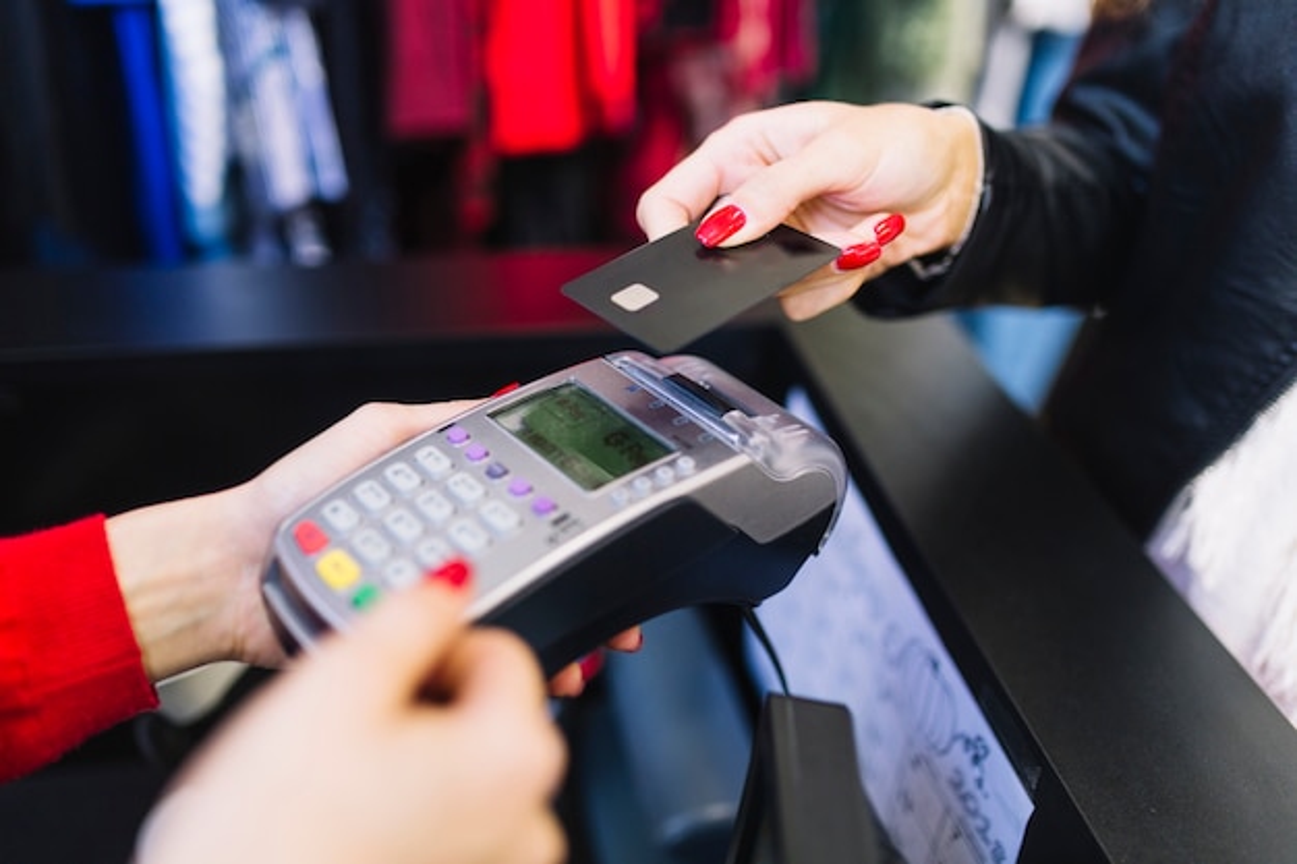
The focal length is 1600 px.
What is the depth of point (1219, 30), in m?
0.551
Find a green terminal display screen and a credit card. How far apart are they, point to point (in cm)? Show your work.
Green terminal display screen: at (581, 436), depth: about 46.5 cm
Credit card: at (695, 282), depth: about 45.9 cm
Offset across the image: about 5.5 cm
Depth offset = 46.5 - 45.9 = 0.6 cm
Straight-line distance = sqrt(offset across the image^2 + depth offset^2) = sqrt(5.5^2 + 0.6^2) = 5.5 cm
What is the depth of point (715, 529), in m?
0.439
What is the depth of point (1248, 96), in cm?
54.0
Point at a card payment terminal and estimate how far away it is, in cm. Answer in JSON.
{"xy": [574, 506], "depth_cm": 43.3}
